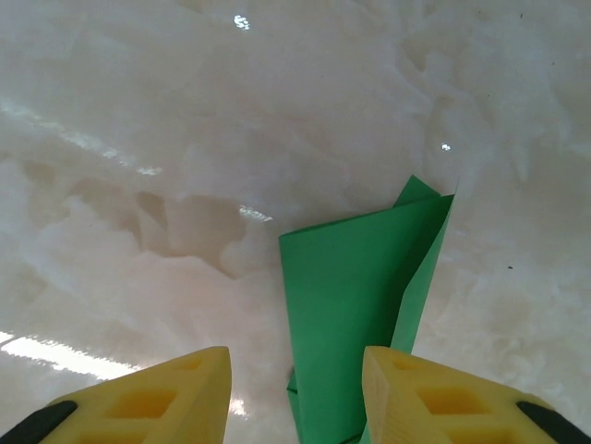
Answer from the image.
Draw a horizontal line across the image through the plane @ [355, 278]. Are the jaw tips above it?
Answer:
No.
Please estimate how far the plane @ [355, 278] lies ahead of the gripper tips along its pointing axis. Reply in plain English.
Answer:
The plane @ [355, 278] is 5.7 centimeters ahead.
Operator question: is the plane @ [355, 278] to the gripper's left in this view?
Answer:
No.
